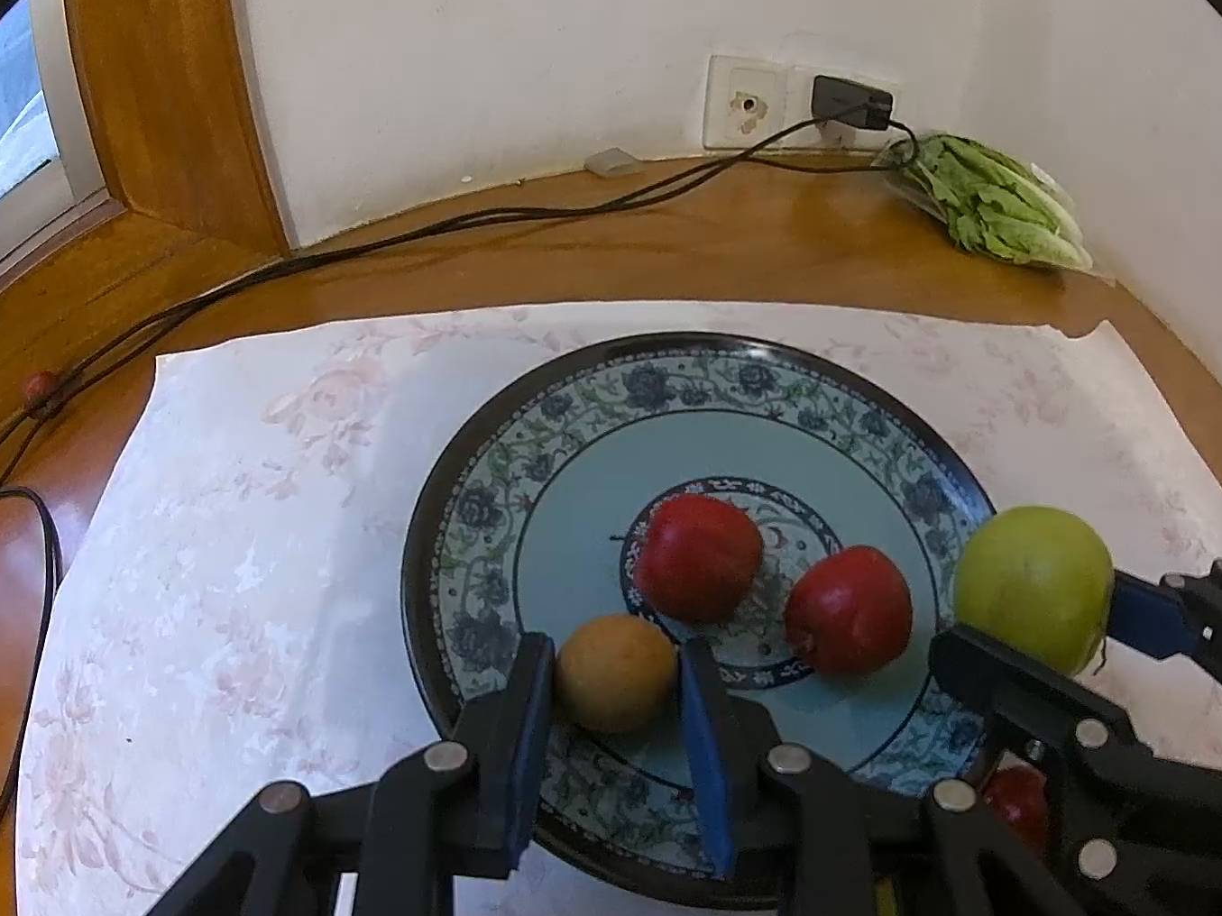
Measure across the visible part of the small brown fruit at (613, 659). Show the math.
Actual size ≈ 2.6 cm
Edges: (607, 614), (625, 732)
Apparent size = √((625 − 607)² + (732 − 614)²) = 119 px
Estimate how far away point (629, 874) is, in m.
0.091
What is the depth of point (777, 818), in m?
0.069
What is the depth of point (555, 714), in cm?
12.3
